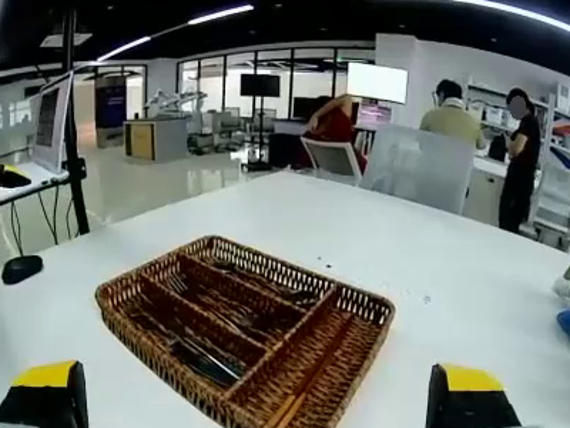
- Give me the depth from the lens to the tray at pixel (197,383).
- 9.7 inches
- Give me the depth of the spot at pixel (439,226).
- 32.3 inches
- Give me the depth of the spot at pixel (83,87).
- 202.4 inches
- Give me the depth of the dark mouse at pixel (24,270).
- 16.4 inches
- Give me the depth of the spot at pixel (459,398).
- 2.8 inches
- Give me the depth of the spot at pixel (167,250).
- 23.0 inches
